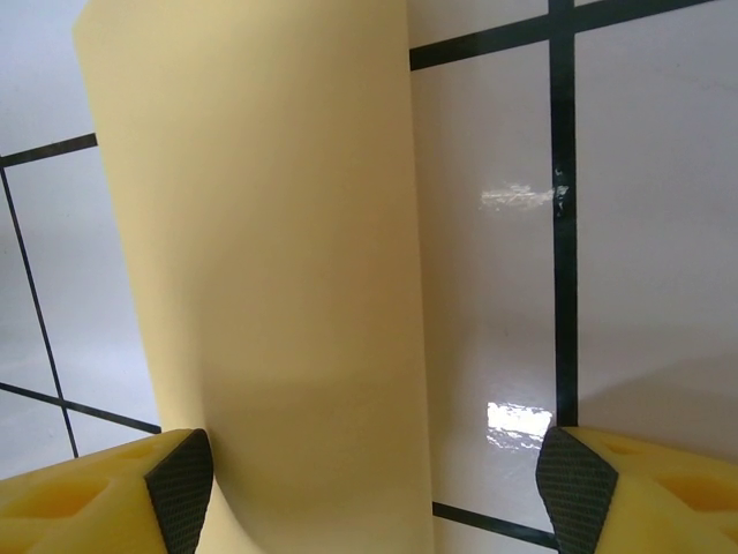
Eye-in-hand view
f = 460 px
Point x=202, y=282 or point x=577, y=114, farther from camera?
Point x=202, y=282
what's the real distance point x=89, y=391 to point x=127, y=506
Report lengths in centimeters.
Roughly 14.1 centimetres
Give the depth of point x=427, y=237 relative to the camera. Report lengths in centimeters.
Roughly 9.4 centimetres
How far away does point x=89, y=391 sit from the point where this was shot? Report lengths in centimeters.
Roughly 18.0 centimetres
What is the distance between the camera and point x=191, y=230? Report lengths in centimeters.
Roughly 9.6 centimetres
